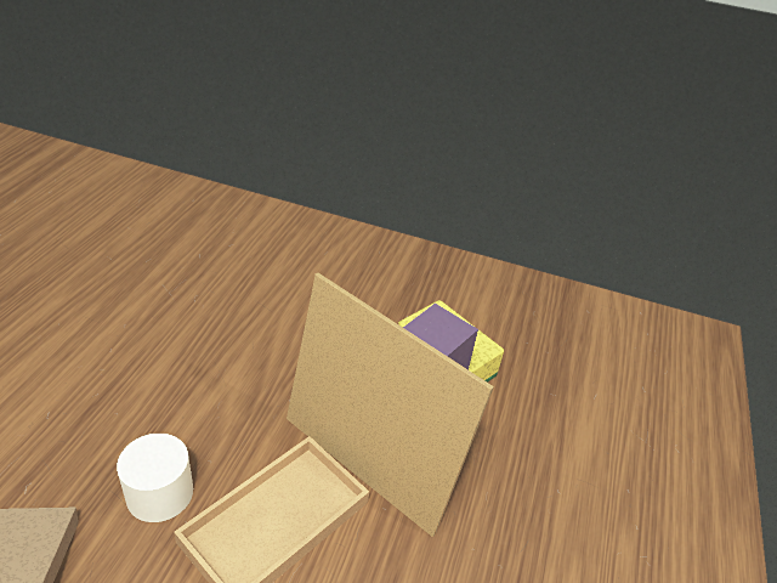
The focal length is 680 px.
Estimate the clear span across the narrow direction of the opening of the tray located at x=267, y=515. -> 7 centimeters
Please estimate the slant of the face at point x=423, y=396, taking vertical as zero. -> 12 deg
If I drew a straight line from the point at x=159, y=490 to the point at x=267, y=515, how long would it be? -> 9 centimeters
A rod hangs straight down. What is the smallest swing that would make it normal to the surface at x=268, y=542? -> 0 deg
